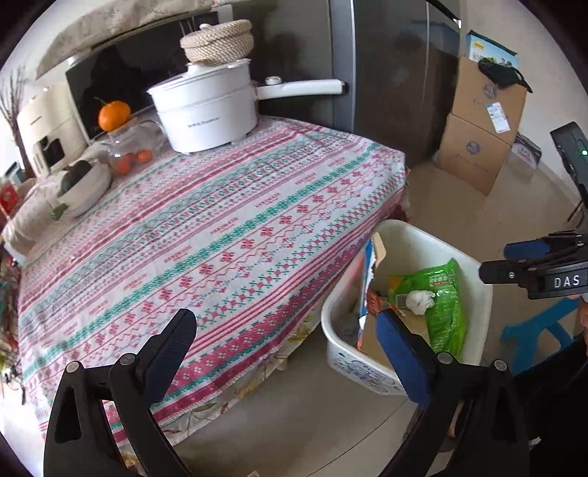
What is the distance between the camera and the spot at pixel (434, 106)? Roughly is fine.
67 centimetres.
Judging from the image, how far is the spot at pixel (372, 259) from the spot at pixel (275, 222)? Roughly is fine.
12 centimetres.
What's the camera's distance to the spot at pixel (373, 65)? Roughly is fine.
38 centimetres.
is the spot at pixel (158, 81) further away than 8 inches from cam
Yes.
